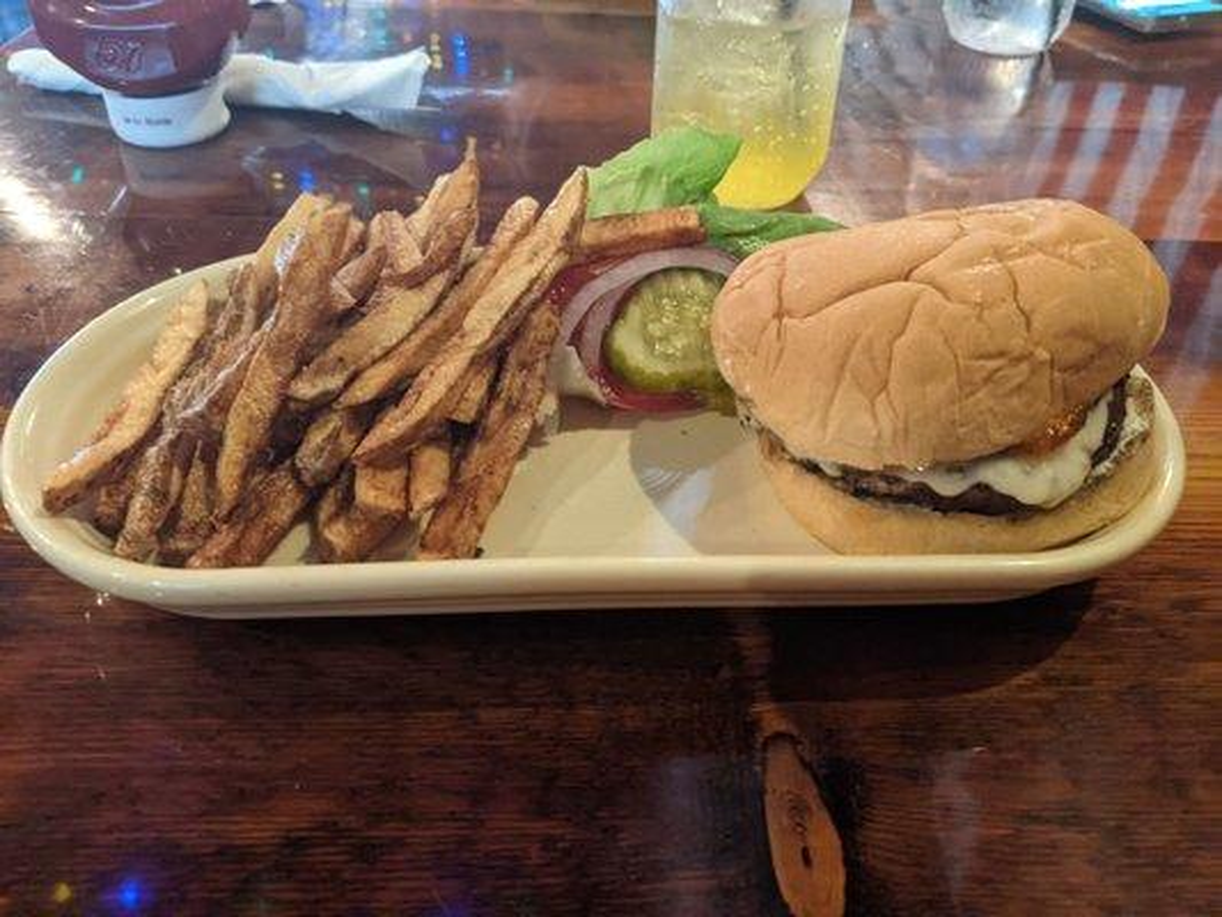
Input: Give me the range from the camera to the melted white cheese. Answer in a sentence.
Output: The depth is 15.7 inches.
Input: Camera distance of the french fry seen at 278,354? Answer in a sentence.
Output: The french fry seen at 278,354 sits about 15.8 inches away.
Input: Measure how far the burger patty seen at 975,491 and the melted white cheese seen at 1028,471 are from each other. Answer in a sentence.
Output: I'd say 0.5 inches.
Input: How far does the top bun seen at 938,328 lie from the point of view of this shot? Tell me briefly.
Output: Approximately 15.5 inches.
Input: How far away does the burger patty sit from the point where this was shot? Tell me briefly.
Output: 15.8 inches from the camera.
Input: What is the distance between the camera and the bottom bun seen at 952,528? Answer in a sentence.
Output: The camera is 15.9 inches from the bottom bun seen at 952,528.
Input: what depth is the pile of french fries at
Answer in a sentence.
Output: That's 15.9 inches.
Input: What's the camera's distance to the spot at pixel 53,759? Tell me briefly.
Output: 14.8 inches from the camera.
